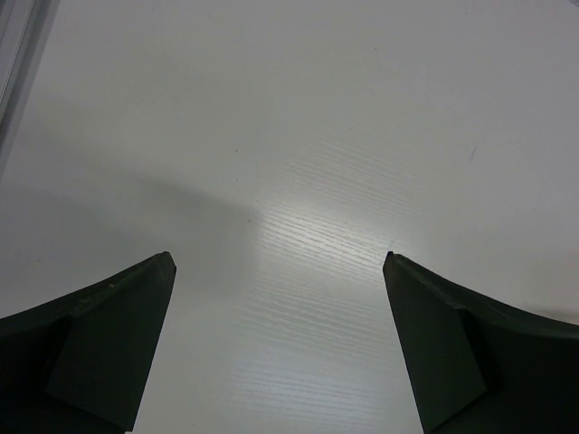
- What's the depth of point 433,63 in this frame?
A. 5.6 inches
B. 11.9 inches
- B
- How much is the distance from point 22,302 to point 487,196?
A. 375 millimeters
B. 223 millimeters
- A
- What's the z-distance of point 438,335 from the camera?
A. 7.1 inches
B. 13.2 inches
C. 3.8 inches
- C
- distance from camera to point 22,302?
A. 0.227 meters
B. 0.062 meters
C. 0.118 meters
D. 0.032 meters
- A
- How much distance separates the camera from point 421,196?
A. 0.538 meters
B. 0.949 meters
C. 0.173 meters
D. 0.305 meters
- D
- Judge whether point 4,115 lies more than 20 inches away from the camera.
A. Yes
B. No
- B
